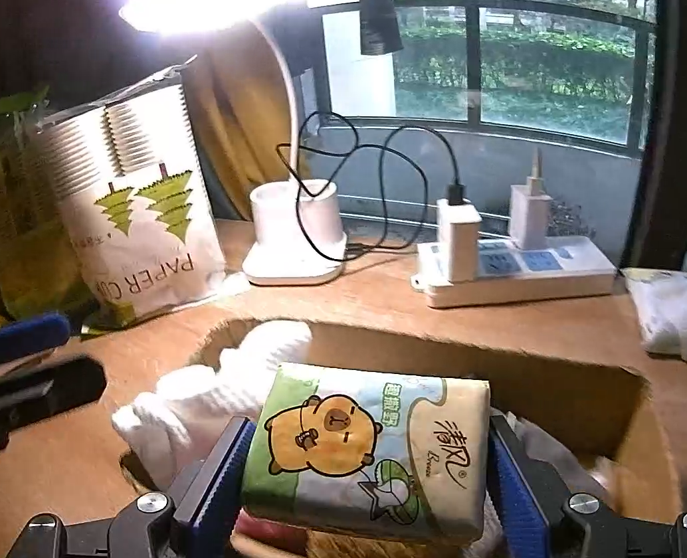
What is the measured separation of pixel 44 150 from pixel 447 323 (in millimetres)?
386

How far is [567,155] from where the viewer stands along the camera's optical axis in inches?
17.62

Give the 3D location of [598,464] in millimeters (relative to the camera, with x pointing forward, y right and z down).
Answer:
(176, 140, 100)

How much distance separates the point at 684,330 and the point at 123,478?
445 mm

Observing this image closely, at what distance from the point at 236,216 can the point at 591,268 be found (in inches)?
17.11

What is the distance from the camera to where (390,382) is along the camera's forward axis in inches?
4.36

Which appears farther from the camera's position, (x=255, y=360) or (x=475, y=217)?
(x=475, y=217)

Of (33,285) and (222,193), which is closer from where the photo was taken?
(33,285)

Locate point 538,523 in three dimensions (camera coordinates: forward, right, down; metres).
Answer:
(0.066, 0.040, 0.049)

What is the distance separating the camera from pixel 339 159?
46.6cm

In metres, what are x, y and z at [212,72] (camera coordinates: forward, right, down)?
(0.389, -0.143, -0.226)

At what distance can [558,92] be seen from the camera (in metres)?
0.412

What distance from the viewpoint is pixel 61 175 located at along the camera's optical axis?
0.939 feet

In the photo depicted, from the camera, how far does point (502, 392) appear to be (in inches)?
8.29

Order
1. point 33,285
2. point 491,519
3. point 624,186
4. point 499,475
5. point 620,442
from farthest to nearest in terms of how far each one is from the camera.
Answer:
point 624,186
point 33,285
point 620,442
point 491,519
point 499,475

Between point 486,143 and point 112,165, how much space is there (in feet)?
1.402

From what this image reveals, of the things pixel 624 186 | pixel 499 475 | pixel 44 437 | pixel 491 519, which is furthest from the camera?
pixel 624 186

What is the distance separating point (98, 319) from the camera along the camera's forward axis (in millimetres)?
376

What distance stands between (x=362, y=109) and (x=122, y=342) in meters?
0.405

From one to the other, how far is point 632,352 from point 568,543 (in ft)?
0.951

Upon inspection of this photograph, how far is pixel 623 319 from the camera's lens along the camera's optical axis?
0.306 meters

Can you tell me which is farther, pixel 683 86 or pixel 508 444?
pixel 683 86

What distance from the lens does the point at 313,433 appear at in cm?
10.3
